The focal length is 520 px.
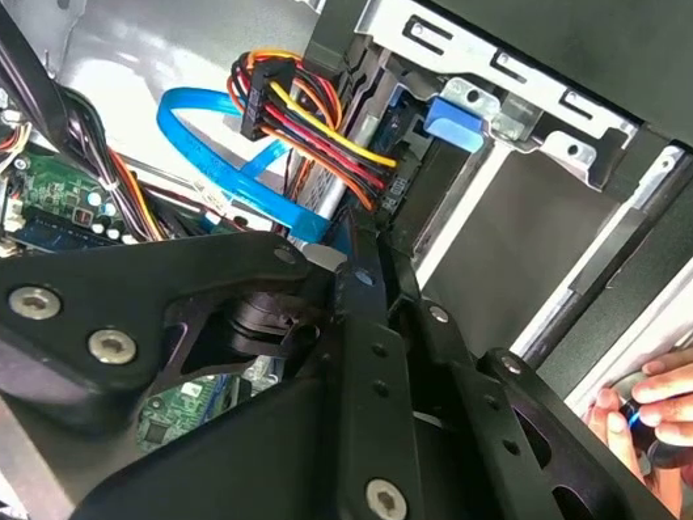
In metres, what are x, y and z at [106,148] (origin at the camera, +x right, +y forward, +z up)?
(-0.108, 0.232, 0.050)

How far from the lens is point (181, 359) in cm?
9.4

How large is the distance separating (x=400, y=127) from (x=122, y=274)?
101 millimetres

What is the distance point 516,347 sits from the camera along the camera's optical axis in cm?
17.9

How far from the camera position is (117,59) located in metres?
0.28

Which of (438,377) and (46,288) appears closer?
(46,288)

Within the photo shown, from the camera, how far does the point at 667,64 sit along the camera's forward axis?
133mm

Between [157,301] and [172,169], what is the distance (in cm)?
25.3

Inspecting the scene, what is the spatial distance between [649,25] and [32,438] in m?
0.15

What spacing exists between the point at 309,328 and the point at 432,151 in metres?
0.07

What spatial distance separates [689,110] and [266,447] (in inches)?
5.45

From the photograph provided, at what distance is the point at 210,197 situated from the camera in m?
0.26

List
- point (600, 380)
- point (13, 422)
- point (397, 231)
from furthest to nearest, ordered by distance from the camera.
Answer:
point (600, 380) → point (397, 231) → point (13, 422)

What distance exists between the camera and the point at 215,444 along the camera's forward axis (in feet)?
0.22

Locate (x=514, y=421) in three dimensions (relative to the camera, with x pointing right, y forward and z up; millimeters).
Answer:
(29, 89, -28)

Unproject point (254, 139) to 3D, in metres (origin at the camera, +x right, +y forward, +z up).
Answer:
(-0.028, 0.161, 0.037)

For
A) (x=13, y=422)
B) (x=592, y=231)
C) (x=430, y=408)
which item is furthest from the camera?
(x=592, y=231)

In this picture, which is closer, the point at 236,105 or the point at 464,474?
the point at 464,474

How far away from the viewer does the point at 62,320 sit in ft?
0.22

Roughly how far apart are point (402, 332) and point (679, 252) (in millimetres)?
95

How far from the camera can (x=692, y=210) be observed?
0.15 m

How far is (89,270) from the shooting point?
7.8 cm

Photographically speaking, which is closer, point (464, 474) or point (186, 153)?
point (464, 474)
